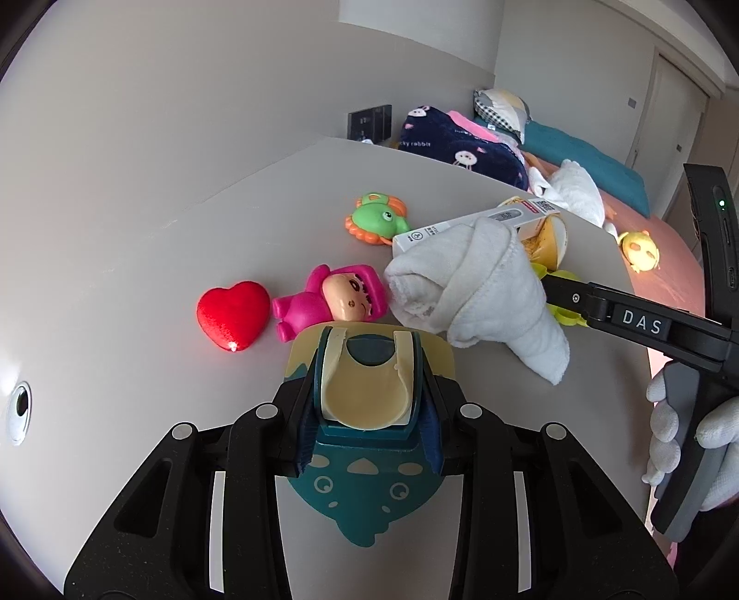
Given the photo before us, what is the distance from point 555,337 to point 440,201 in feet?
0.657

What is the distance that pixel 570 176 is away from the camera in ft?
2.810

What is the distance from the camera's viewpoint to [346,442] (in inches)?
3.92

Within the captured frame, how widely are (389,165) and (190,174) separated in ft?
0.837

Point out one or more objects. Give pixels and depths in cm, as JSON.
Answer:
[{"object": "pink doll", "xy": [333, 300], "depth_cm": 14.7}]

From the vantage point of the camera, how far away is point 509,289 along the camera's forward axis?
127 mm

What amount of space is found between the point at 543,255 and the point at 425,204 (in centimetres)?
13.4

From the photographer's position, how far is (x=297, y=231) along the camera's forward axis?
243 mm

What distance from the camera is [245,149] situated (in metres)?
0.299

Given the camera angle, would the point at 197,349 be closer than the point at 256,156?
Yes

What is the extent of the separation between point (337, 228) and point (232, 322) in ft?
0.441

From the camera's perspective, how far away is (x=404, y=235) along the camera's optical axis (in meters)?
0.202

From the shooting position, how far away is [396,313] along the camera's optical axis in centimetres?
17.4

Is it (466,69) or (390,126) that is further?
(466,69)

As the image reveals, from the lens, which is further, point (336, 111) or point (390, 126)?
point (390, 126)

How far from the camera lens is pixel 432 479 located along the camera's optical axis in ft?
0.318

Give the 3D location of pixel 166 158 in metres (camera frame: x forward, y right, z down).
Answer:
(0.207, -0.205, -0.136)

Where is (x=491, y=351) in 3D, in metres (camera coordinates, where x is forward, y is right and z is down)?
(0.170, 0.078, 0.037)
